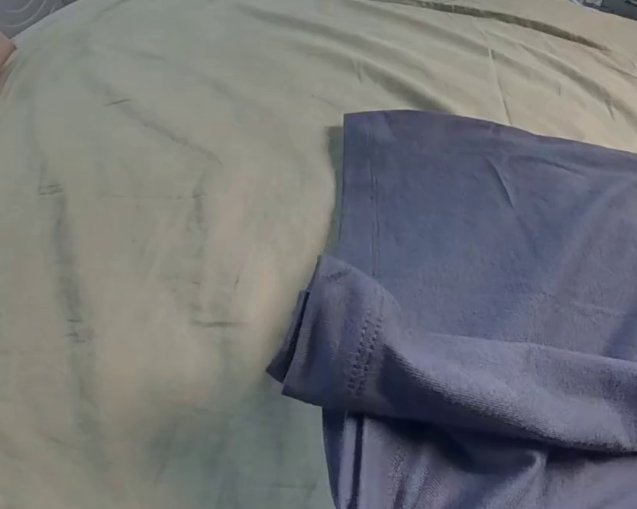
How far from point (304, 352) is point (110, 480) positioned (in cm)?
9.9

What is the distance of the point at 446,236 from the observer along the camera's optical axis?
0.22 meters

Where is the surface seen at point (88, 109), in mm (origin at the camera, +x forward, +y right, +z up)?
(362, -212, 141)

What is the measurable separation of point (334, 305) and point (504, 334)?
0.08 m

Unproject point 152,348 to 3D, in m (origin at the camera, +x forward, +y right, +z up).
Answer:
(0.187, -0.077, -0.040)

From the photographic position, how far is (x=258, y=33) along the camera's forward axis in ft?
1.48

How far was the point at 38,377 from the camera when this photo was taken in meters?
0.18

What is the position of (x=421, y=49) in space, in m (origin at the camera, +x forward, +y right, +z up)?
(0.401, 0.094, 0.208)

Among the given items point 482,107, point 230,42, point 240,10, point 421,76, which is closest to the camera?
point 482,107

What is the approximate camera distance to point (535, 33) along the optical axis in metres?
0.48

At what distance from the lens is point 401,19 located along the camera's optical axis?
0.47 meters

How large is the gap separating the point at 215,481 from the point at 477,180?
21.5 cm

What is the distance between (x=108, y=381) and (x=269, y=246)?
0.10 m

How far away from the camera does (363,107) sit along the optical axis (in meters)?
0.32

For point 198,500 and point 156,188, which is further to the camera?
point 156,188

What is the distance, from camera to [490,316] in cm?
18.2

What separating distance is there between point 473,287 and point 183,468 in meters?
0.15

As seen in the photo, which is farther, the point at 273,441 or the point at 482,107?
the point at 482,107

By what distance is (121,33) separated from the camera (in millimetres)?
527

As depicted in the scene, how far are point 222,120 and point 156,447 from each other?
236 millimetres

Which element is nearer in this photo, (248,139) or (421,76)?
(248,139)

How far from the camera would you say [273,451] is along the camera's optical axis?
152 millimetres

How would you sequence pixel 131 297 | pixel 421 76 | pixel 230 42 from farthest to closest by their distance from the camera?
pixel 230 42 → pixel 421 76 → pixel 131 297
